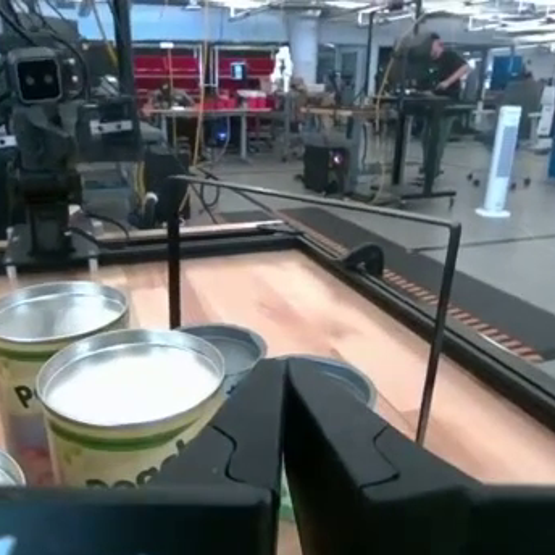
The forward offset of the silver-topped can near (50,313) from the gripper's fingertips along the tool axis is 0.14 m.
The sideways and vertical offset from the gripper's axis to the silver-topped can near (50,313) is 0.10 m left and 0.04 m down.
